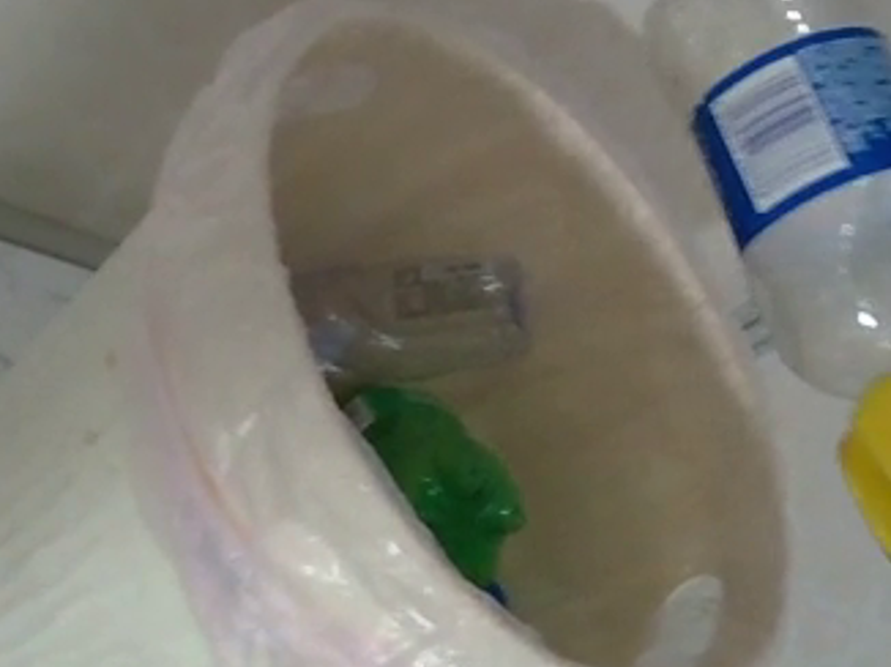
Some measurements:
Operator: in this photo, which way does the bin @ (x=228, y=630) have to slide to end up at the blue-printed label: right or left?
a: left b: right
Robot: b
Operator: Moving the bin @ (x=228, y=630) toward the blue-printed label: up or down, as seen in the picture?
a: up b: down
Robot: a
